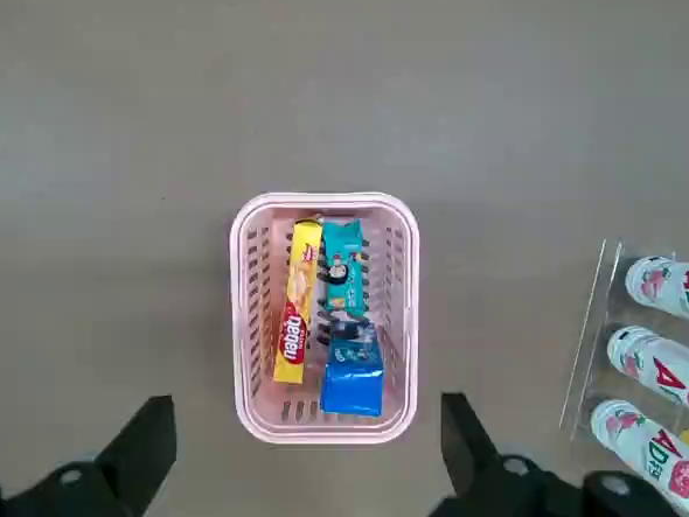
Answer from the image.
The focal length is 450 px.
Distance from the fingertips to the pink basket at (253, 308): thirty-eight centimetres.
